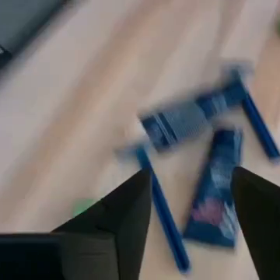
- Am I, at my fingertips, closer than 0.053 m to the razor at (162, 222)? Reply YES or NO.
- NO
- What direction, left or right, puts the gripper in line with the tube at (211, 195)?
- Right
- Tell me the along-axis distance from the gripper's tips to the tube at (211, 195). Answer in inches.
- Approximately 3.5 in
